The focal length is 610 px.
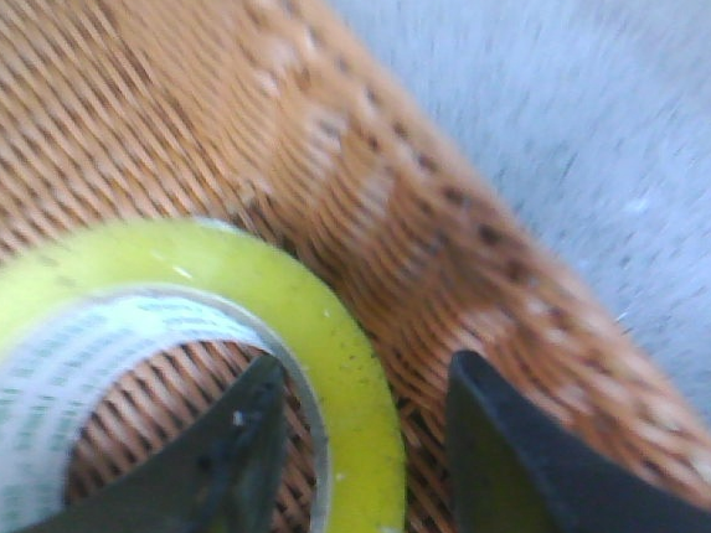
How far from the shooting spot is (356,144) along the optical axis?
0.15 metres

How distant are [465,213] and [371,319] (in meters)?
0.05

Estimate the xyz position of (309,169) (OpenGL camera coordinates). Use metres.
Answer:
(-0.013, 0.027, -0.166)

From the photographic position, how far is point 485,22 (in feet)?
0.74

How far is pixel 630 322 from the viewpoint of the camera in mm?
192

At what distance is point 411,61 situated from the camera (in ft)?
0.73

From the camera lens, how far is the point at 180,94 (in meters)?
0.20

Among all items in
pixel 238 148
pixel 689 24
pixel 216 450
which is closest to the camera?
pixel 216 450

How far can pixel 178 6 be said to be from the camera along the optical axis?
0.18m

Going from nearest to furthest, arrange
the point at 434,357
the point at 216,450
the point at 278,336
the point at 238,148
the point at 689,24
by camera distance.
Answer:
the point at 216,450, the point at 278,336, the point at 434,357, the point at 238,148, the point at 689,24

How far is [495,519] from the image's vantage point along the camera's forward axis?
0.311 ft

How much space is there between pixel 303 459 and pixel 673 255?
13.2 centimetres

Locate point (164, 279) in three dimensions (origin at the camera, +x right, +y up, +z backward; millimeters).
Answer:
(-41, -3, -134)

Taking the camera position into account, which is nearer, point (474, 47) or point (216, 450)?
point (216, 450)

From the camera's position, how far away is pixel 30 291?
135mm

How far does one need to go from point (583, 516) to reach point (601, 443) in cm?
7.2

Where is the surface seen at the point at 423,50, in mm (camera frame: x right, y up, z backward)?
(25, 80, -224)

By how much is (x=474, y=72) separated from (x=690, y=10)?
0.08m

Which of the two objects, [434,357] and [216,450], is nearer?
[216,450]

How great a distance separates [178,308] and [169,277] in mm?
12

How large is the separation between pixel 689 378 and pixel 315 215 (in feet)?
0.40

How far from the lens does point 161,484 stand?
0.226 feet

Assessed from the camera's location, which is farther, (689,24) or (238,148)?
(689,24)
